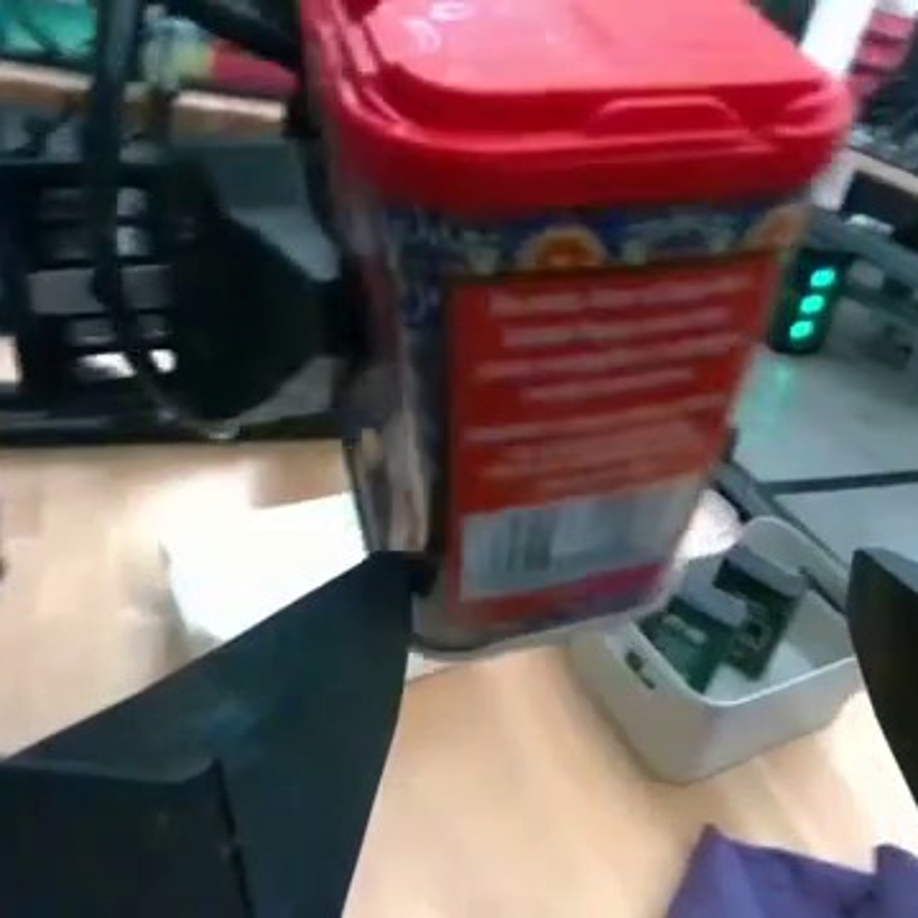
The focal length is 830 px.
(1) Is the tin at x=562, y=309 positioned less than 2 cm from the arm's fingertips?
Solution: No
